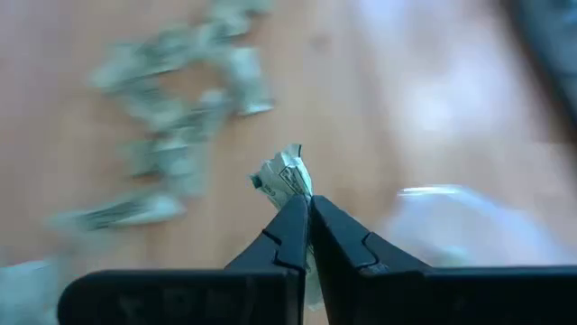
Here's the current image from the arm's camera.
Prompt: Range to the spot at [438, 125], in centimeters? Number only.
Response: 25.9

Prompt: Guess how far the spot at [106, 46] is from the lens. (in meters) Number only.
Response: 0.197

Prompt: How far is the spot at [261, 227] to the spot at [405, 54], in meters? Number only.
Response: 0.220

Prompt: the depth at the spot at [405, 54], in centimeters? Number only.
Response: 28.4

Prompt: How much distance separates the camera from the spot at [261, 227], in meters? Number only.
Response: 0.179

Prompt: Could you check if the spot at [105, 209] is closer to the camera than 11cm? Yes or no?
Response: no

